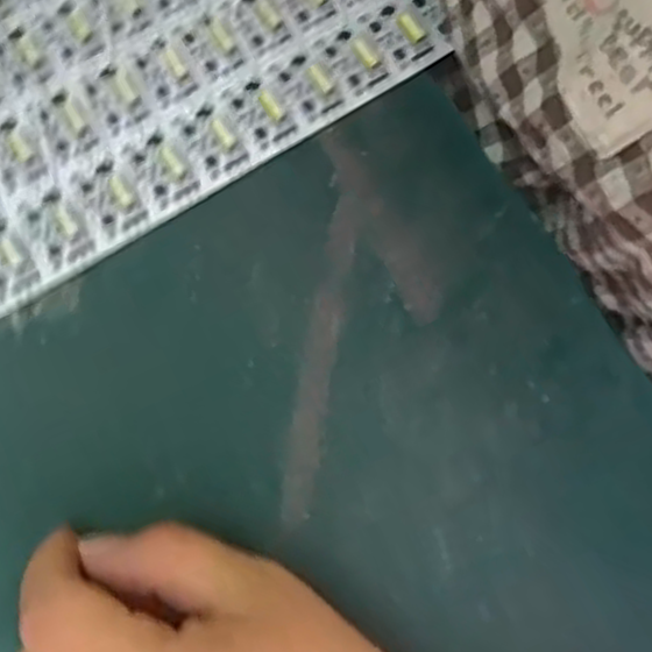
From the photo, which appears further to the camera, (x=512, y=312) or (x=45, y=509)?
(x=512, y=312)

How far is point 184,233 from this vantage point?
30.4 cm

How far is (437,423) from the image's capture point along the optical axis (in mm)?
302

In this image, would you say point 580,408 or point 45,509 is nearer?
point 45,509

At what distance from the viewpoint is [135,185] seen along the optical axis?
1.000ft

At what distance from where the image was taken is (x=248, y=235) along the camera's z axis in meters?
0.31

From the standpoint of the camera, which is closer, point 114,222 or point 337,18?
point 114,222

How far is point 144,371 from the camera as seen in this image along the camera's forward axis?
0.29 metres

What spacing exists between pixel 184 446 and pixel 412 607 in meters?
0.08

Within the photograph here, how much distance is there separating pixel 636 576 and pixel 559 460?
38mm

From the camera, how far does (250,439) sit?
296mm

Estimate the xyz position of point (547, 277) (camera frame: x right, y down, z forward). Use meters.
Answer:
(0.076, -0.019, 0.323)

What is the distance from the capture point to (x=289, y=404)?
0.30 meters

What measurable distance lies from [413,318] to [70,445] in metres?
0.12

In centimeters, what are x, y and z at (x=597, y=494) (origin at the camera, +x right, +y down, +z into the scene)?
(8.3, 5.0, 30.9)

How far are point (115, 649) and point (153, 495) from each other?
0.239ft

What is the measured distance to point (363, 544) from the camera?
29.1 centimetres

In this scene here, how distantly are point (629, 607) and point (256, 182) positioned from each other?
0.18m

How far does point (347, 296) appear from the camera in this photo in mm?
308

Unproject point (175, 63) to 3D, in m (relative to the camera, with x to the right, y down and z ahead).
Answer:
(-0.056, -0.099, 0.310)

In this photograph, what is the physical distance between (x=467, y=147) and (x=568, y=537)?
0.14 meters
